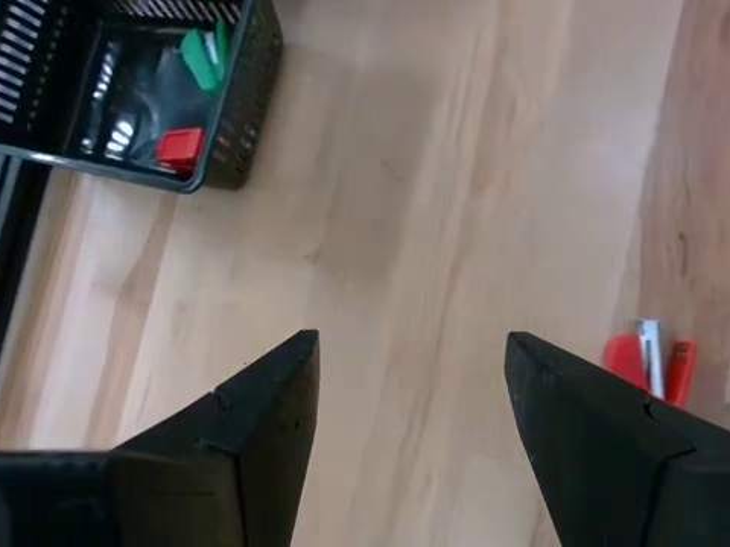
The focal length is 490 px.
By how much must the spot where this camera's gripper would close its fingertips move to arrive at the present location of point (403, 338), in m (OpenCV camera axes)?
(0.006, 0.009, 0.113)

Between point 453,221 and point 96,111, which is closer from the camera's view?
point 453,221

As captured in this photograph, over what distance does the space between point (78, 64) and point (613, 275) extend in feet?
1.020

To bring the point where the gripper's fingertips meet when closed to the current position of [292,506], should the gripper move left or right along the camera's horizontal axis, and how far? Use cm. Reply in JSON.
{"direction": "left", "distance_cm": 2.4}

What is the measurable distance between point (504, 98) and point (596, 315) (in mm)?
104

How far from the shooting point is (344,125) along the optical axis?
0.244 m

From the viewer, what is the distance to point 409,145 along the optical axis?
0.233 m

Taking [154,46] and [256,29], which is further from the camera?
[154,46]

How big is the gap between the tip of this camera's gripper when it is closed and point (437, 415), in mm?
114

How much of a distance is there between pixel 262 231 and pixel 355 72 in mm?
92

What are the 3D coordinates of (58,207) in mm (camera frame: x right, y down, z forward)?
(-182, -39, 293)

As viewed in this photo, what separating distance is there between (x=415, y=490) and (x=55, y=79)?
0.294m

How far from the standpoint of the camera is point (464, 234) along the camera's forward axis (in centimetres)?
22.0

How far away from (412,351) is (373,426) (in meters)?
0.038

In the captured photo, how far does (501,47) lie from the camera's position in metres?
0.226

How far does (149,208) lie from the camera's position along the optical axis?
27.3 cm

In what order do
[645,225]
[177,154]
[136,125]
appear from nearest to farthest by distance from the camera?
1. [645,225]
2. [177,154]
3. [136,125]

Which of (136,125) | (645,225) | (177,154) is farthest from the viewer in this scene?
(136,125)

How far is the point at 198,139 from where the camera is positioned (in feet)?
0.774

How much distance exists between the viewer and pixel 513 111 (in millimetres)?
221

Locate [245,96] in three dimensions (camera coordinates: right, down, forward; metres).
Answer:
(-0.055, -0.082, 0.228)

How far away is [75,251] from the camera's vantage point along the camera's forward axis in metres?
0.285

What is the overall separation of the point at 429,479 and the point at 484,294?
84 millimetres

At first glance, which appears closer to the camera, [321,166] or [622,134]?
[622,134]

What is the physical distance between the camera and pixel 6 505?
3.5 centimetres

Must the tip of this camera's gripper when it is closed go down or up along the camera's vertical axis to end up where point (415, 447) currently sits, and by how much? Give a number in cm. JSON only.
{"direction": "down", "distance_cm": 5.6}

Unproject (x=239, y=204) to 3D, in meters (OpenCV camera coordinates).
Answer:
(-0.065, -0.036, 0.256)
